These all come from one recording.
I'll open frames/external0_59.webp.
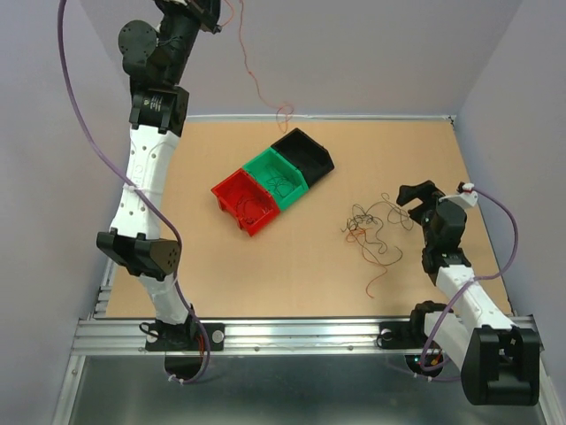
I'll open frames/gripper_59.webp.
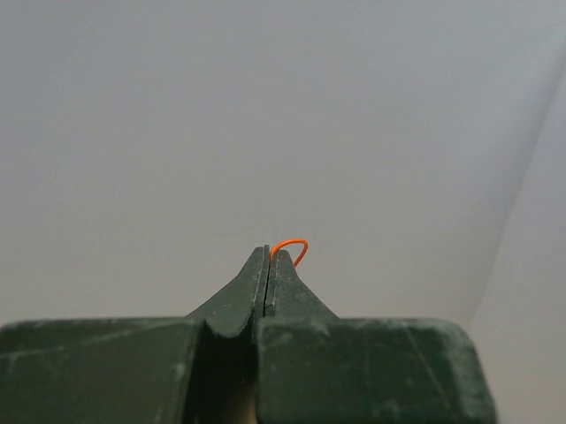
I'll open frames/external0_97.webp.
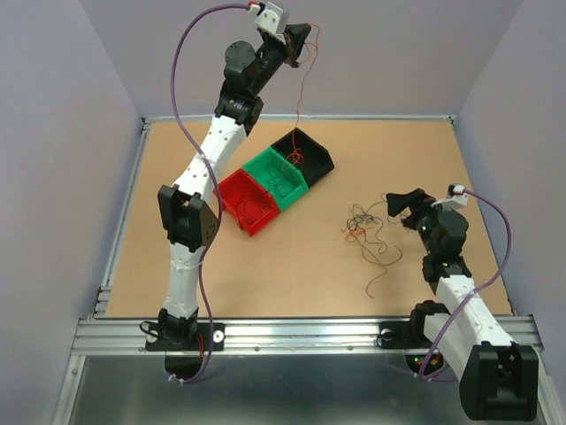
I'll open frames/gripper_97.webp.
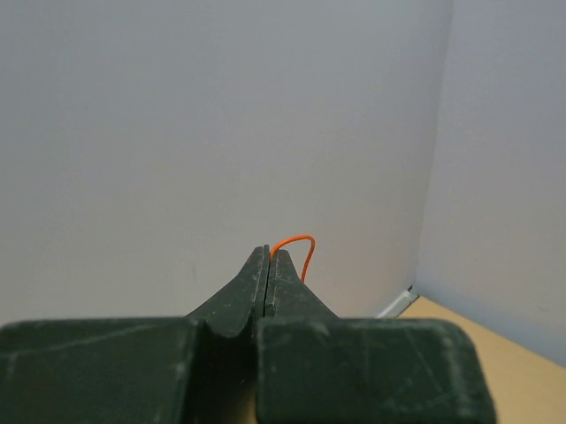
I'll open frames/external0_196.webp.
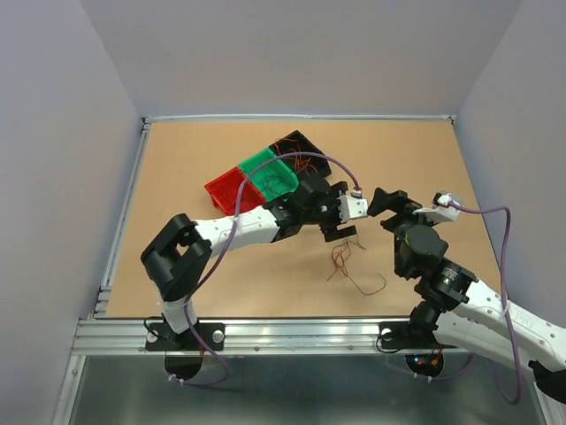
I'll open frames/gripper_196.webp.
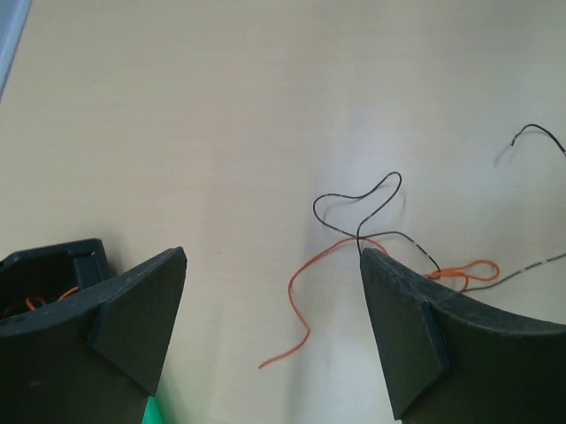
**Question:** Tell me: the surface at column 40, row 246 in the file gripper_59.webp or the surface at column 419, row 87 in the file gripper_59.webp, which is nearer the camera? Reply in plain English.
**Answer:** Between the surface at column 40, row 246 in the file gripper_59.webp and the surface at column 419, row 87 in the file gripper_59.webp, the one closer to the camera is the surface at column 40, row 246 in the file gripper_59.webp.

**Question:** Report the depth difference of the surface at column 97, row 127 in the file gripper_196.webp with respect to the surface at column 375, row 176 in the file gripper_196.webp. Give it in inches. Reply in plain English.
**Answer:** Behind the surface at column 375, row 176 in the file gripper_196.webp, at a greater camera distance, sits the surface at column 97, row 127 in the file gripper_196.webp, by 4.2 inches.

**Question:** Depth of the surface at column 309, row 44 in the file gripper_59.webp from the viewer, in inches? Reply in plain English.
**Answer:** The surface at column 309, row 44 in the file gripper_59.webp sits 16.7 inches from the camera.

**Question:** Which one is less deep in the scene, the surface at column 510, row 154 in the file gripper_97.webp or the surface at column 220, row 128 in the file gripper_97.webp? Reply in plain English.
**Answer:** Between the surface at column 220, row 128 in the file gripper_97.webp and the surface at column 510, row 154 in the file gripper_97.webp, the nearer to the camera turns out to be the surface at column 220, row 128 in the file gripper_97.webp.

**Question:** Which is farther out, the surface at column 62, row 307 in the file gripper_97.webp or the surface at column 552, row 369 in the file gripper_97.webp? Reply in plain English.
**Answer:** Of the surface at column 62, row 307 in the file gripper_97.webp and the surface at column 552, row 369 in the file gripper_97.webp, the one with the larger depth is the surface at column 552, row 369 in the file gripper_97.webp.

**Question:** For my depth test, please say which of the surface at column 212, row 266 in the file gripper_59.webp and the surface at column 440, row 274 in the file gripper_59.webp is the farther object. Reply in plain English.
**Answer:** Measured from the camera, the farther of the surface at column 212, row 266 in the file gripper_59.webp and the surface at column 440, row 274 in the file gripper_59.webp is the surface at column 440, row 274 in the file gripper_59.webp.

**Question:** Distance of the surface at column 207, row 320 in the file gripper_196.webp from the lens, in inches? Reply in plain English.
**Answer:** The range from the camera to the surface at column 207, row 320 in the file gripper_196.webp is 11.9 inches.

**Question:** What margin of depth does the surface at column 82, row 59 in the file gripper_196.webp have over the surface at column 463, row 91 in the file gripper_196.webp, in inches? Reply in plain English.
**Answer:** Relative to the camera, the surface at column 82, row 59 in the file gripper_196.webp is deeper than the surface at column 463, row 91 in the file gripper_196.webp by 5.8 inches.

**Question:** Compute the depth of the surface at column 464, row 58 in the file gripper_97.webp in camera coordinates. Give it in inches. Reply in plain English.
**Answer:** The z-distance from the camera to the surface at column 464, row 58 in the file gripper_97.webp is 23.5 inches.

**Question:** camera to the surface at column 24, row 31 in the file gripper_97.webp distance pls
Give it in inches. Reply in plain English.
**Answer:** The surface at column 24, row 31 in the file gripper_97.webp appears at a camera distance of 8.9 inches.

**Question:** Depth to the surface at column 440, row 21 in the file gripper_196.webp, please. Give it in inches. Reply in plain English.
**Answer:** The camera sees the surface at column 440, row 21 in the file gripper_196.webp at a depth of 11.5 inches.

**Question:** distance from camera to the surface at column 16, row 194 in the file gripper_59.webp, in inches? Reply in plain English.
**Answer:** In camera coordinates, the surface at column 16, row 194 in the file gripper_59.webp has a depth of 13.1 inches.

